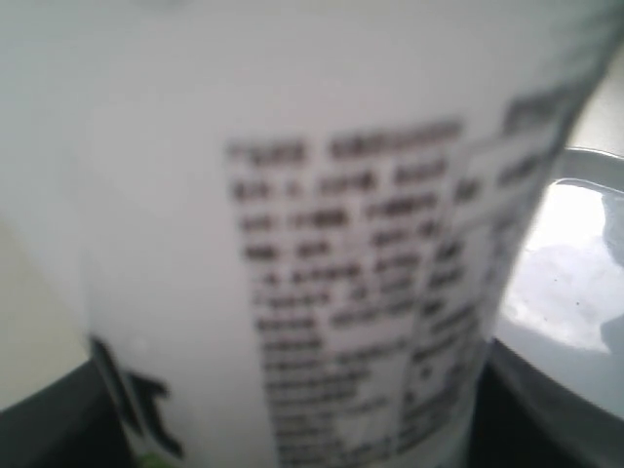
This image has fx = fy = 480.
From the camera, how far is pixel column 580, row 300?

Roughly 7.4 inches

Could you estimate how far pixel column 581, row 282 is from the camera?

Roughly 7.7 inches

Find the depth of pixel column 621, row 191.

Roughly 9.6 inches

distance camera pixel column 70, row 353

Roughly 7.5 inches

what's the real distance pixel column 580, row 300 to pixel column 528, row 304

Roughly 0.8 inches

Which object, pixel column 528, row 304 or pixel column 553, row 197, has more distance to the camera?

Pixel column 553, row 197

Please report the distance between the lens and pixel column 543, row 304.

Roughly 7.4 inches

